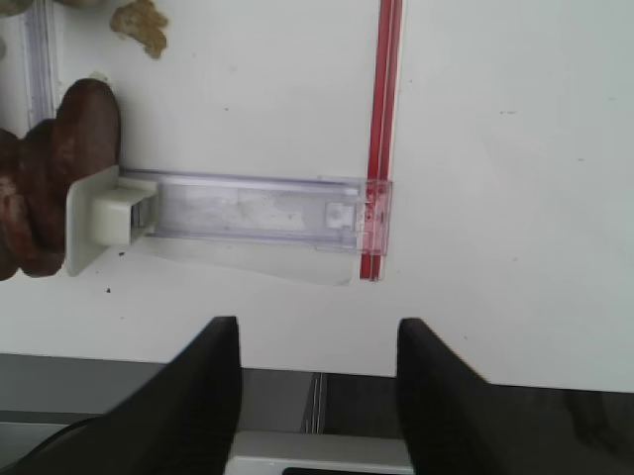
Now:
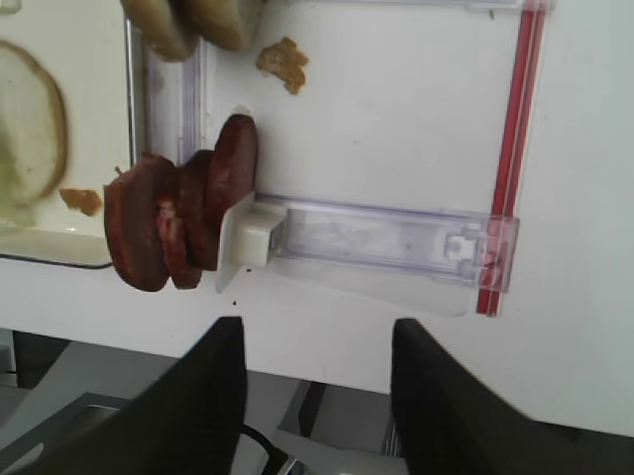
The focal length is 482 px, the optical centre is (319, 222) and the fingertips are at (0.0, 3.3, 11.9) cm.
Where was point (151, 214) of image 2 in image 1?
out of view
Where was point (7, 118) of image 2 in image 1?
out of view
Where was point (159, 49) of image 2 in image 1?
out of view
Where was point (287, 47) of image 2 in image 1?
[144, 6]
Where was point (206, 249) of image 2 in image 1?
[56, 229]
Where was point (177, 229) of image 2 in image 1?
[18, 207]
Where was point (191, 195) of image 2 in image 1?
[33, 168]
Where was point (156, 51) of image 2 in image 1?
out of view
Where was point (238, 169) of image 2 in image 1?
[87, 138]
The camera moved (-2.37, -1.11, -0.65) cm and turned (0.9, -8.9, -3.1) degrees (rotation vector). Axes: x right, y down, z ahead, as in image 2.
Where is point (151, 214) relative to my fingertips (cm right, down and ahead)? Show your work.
Match in image 1: out of view, so can't triangulate
Estimated depth ≈ 21.2 cm
Right of the camera = (x - centre x) · depth / focal length = (151 - 319) · 21.2 / 482 = -7.4 cm
Down from the camera = (y - centre y) · depth / focal length = (214 - 222) · 21.2 / 482 = -0.4 cm
Offset = (right, down, depth) - fingertips = (-7.4, -0.4, 21.2) - (0.0, 3.3, 11.9) = (-7.4, -3.7, 9.3) cm
Would closing now pinch that exact spot? no
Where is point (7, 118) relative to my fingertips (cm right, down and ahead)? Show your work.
Match in image 1: out of view, so can't triangulate
Estimated depth ≈ 26.0 cm
Right of the camera ≈ -16.6 cm
Down from the camera ≈ -5.6 cm
Offset = (right, down, depth) - fingertips = (-16.6, -5.6, 26.0) - (0.0, 3.3, 11.9) = (-16.6, -8.9, 14.1) cm
Would closing now pinch that exact spot? no
